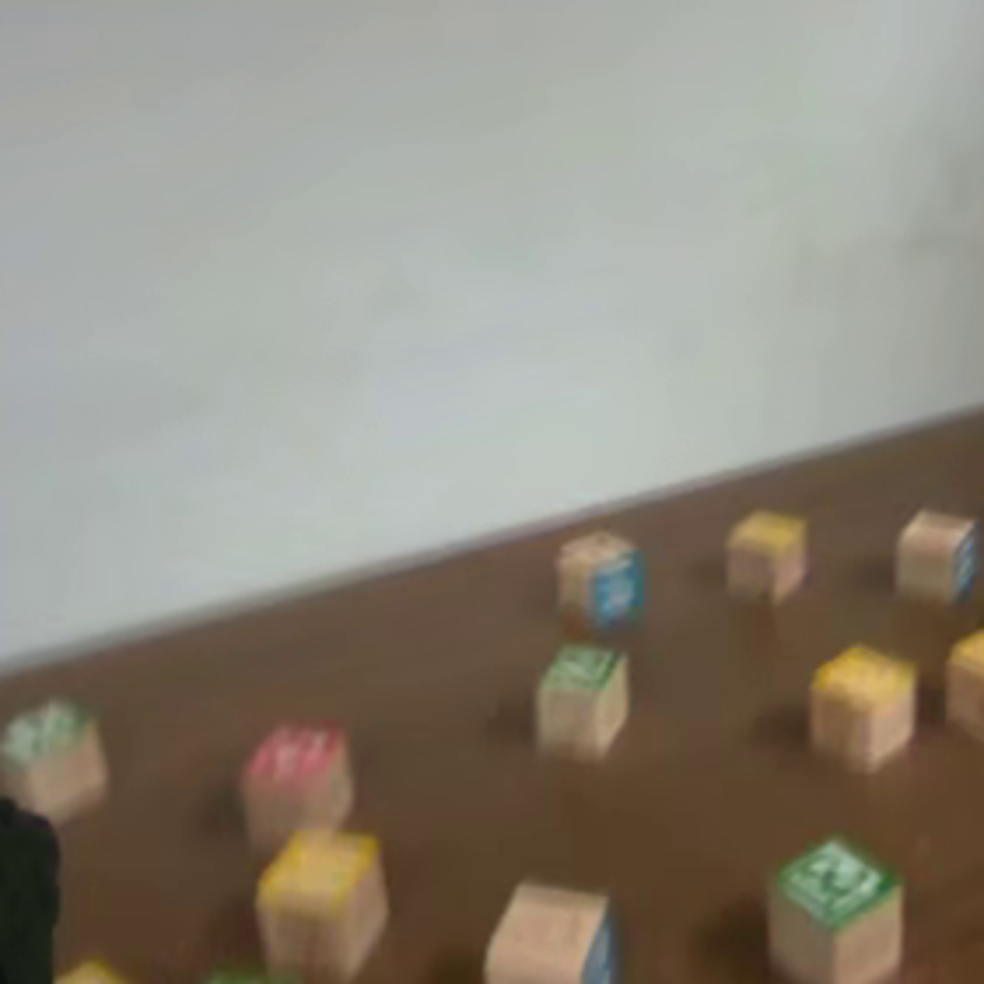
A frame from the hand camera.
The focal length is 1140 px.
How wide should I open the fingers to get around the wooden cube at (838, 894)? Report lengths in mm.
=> 47 mm
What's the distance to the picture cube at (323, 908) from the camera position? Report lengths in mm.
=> 365 mm
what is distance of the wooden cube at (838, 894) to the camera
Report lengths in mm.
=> 352 mm
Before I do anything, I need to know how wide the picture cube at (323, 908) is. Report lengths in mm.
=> 42 mm
